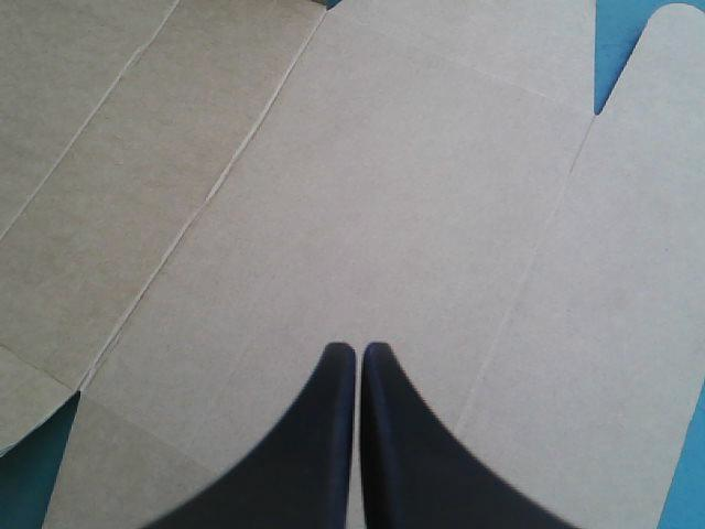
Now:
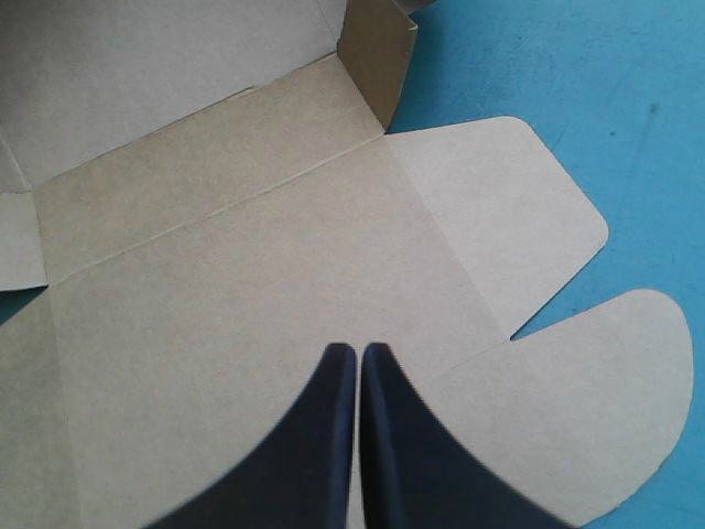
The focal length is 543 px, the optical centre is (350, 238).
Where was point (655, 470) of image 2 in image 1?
out of view
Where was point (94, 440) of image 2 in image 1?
out of view
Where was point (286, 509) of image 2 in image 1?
on the gripper
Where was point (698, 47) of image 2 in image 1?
out of view
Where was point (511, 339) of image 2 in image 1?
hidden
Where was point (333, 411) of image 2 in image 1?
on the gripper
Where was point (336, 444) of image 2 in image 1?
on the gripper
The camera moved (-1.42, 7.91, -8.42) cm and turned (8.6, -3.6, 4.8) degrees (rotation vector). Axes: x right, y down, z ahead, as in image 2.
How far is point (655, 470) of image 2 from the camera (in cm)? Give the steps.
Same point in image 1: out of view, so can't triangulate
Estimated depth ~ 29.2 cm
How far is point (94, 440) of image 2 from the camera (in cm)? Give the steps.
Same point in image 1: out of view, so can't triangulate
Estimated depth ~ 33.7 cm
